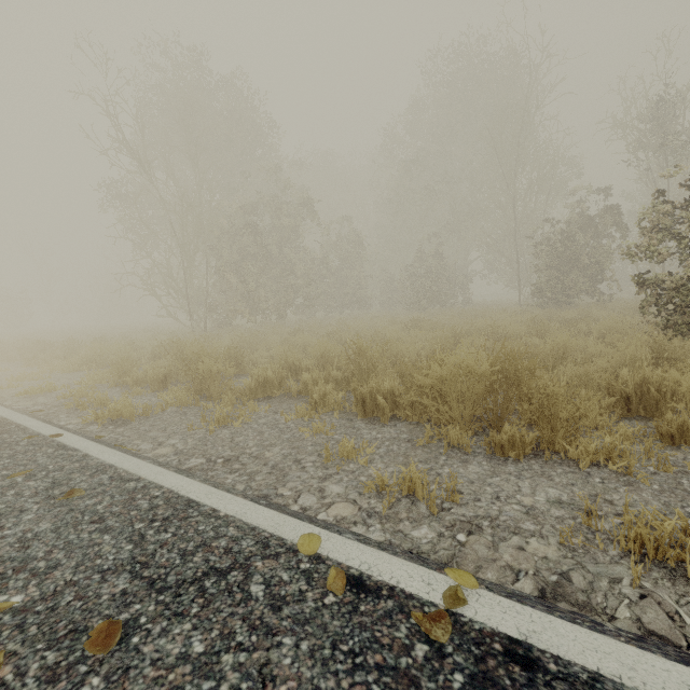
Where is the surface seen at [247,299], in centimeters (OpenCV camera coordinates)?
(-451, -212, 1594)

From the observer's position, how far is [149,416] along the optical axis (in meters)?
4.38

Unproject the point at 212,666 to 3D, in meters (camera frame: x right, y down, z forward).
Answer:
(-0.41, 0.99, 1.07)

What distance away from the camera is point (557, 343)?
496cm

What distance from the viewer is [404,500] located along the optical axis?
7.22ft

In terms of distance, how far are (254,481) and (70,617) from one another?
1.30 metres

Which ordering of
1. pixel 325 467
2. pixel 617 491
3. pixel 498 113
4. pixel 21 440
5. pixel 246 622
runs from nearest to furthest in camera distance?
pixel 246 622, pixel 617 491, pixel 325 467, pixel 21 440, pixel 498 113

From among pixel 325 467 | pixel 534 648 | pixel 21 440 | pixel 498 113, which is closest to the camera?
pixel 534 648

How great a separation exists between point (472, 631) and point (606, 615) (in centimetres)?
61

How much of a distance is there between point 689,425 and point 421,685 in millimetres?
2946

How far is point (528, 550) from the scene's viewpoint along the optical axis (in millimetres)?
1694

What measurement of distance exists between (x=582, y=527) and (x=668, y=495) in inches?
28.2

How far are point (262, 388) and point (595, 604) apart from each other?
418 cm

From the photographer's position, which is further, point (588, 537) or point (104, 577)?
point (588, 537)

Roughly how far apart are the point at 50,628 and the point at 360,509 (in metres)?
1.43

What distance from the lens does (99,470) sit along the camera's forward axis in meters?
2.55

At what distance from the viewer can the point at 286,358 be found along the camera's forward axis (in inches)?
228

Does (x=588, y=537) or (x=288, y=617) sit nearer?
(x=288, y=617)

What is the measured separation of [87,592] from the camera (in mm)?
1382

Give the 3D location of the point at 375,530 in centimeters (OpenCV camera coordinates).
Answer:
(17, 101, 188)

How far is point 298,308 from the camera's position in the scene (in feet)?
61.1

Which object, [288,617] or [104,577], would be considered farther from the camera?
[104,577]
